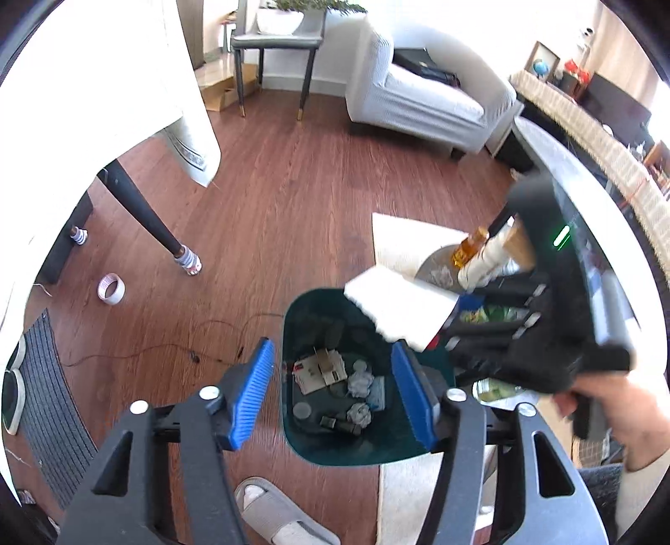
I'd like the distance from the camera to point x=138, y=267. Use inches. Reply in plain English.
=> Point x=138, y=267 has a depth from the camera of 23.3 in.
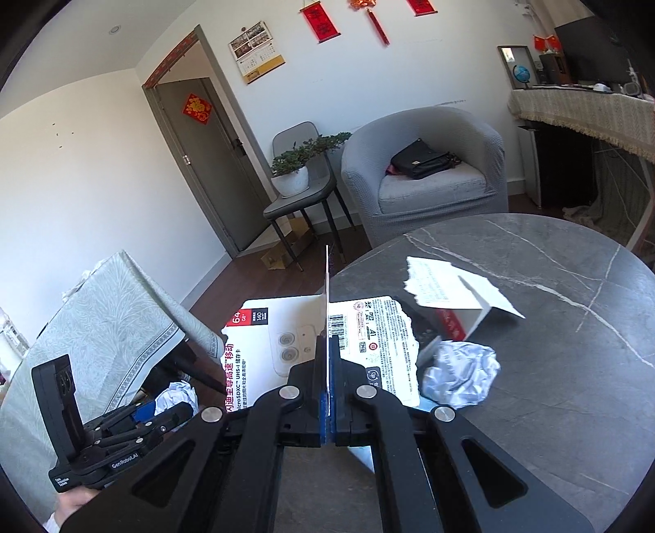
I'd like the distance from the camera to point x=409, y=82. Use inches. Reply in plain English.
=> Point x=409, y=82 has a depth from the camera of 43.4 in.
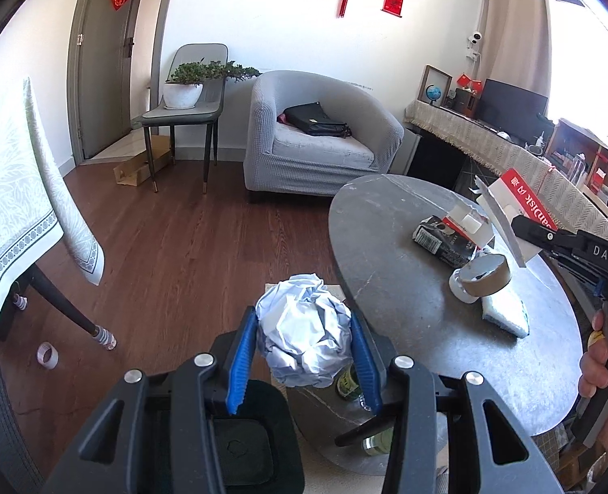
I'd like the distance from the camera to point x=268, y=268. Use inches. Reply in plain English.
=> Point x=268, y=268 has a depth from the camera of 36.4 in.
